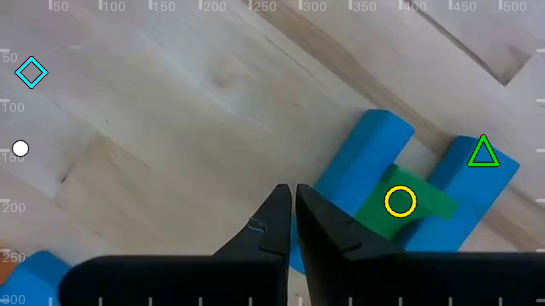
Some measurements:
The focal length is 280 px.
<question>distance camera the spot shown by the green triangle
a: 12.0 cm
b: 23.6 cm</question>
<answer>a</answer>
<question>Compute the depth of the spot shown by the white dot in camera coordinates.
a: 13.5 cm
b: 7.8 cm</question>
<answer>a</answer>
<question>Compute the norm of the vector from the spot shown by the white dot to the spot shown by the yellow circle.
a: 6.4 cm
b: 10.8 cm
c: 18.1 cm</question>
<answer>c</answer>
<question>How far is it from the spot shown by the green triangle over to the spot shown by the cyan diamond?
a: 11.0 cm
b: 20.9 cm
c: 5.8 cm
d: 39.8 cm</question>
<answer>b</answer>
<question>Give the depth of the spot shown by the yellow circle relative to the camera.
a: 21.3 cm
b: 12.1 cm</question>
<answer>b</answer>
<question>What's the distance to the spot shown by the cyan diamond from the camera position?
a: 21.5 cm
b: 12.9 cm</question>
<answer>b</answer>
